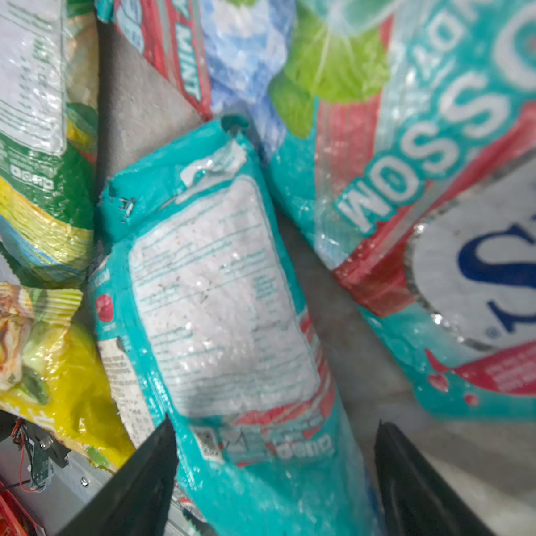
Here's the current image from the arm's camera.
In this picture, the teal packet is left of the gripper or right?
Left.
Compute the depth of the teal packet in camera coordinates.
0.086 metres.
Looking at this wrist-camera photo, should the end effector go up or down to be pointed right at the teal packet?
Up.
